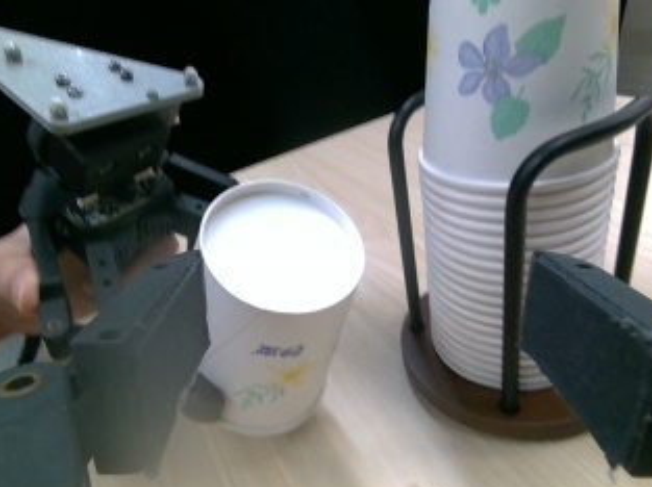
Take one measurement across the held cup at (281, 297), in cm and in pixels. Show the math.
Actual size ≈ 9.7 cm
Edges: (279, 432), (283, 182)
Size in pixels = √((283 - 279)² + (432 - 182)²) = 250 px
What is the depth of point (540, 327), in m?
0.092
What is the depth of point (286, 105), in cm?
110.3
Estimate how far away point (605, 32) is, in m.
0.136
